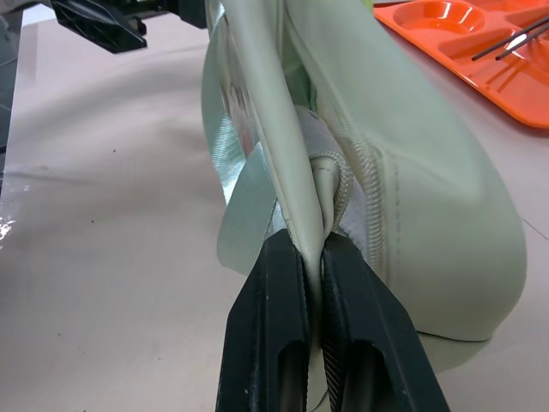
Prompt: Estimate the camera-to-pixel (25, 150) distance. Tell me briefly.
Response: It's roughly 0.355 meters from the lens.

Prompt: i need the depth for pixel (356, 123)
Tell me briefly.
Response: Its depth is about 0.109 meters.

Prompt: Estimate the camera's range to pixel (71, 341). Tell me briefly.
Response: About 0.217 meters.

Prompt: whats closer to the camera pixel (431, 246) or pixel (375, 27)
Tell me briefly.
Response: Pixel (431, 246) is closest.

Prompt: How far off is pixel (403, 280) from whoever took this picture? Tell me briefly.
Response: Depth: 0.099 meters.

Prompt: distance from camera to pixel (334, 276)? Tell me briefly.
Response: It's 0.069 meters away.

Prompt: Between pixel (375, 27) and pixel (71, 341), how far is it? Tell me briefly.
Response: Looks like 0.246 meters.

